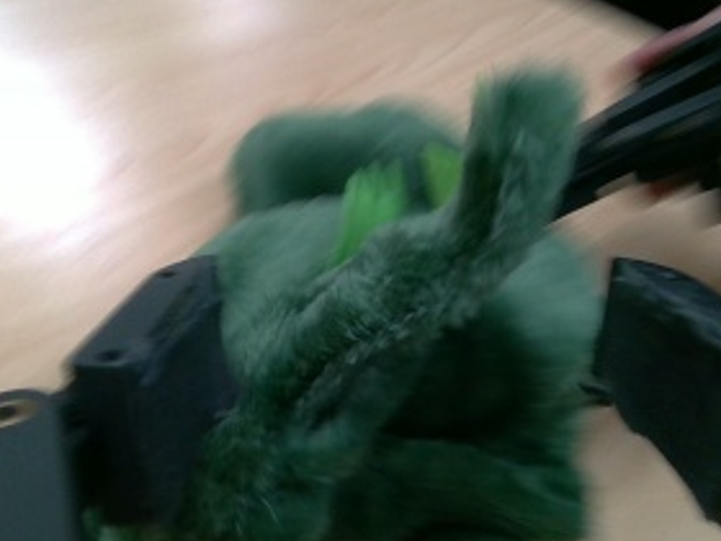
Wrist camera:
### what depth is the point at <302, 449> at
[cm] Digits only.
10.0

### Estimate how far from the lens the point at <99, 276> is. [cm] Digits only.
21.9

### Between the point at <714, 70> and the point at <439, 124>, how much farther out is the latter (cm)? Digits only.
4.3

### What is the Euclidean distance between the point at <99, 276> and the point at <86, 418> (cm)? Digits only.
16.7

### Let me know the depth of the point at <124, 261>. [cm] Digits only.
22.6

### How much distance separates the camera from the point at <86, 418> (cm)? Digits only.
6.8

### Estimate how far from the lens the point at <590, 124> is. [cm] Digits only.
21.9

